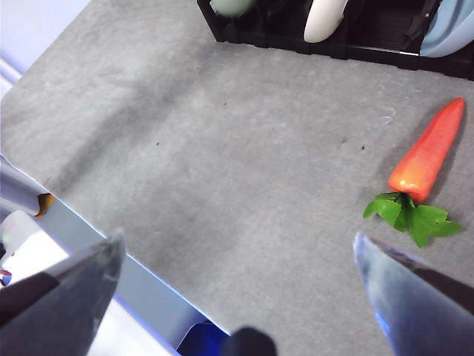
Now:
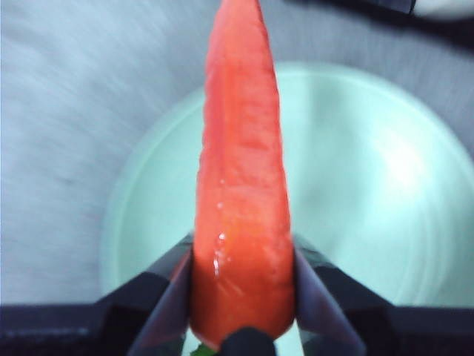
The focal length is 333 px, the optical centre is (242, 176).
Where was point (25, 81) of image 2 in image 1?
[131, 104]
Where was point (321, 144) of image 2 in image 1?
[280, 107]
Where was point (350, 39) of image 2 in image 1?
[294, 62]
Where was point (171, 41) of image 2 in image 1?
[207, 75]
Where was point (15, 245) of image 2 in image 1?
[136, 174]
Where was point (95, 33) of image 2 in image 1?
[167, 77]
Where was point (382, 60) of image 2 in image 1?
[308, 69]
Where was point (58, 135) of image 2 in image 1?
[153, 125]
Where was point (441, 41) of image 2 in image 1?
[333, 56]
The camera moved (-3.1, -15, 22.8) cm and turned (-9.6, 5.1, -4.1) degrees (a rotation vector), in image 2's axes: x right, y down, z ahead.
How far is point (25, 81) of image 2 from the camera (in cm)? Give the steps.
Same point in image 1: (131, 104)
Lens distortion: small
With the camera's turn undone = (131, 104) rotated by (9.6, -5.1, 4.1) degrees = (98, 29)
Parallax in x = 98 - 25 = 73 px
Pixels from centre = 98 - 242 = -144 px
Depth = (focal length * move right - pixels from centre * move ahead) / parallax = (333 * (-3.1) - (-144) * 22.8) / 73 = (-1032.3 - (-3283.2)) / 73 = 2250.9 / 73 = 30.8 cm
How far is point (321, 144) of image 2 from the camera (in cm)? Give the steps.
Same point in image 1: (280, 107)
Lens distortion: small
With the camera's turn undone = (280, 107) rotated by (9.6, -5.1, 4.1) degrees = (258, 49)
Parallax in y = 49 - 144 = -95 px
Pixels from centre = 49 - 176 = -127 px
Depth = (focal length * move down - pixels from centre * move ahead) / parallax = (333 * (-15) - (-127) * 22.8) / (-95) = (-4995 - (-2895.6)) / (-95) = -2099.4 / (-95) = 22.1 cm
